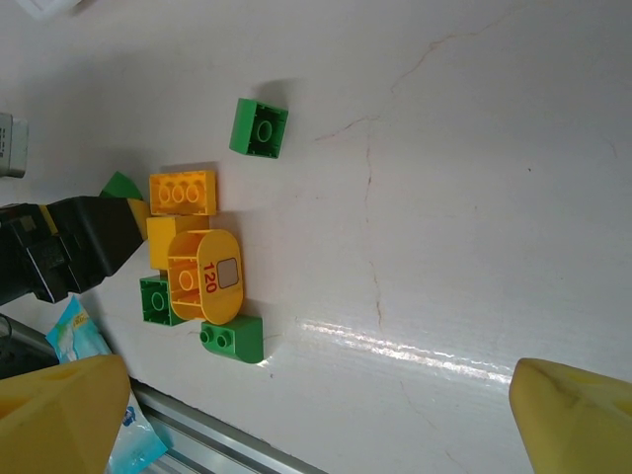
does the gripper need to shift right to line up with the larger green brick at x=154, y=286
no

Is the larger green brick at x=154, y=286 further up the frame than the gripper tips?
Yes.

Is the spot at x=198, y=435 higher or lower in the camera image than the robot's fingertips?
In the camera image, the spot at x=198, y=435 appears lower than the robot's fingertips.

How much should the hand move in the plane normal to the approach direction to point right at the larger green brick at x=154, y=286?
You'd move 11.6 cm left and 8.2 cm down.

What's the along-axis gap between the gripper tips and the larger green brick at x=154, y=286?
Still 15.8 cm.

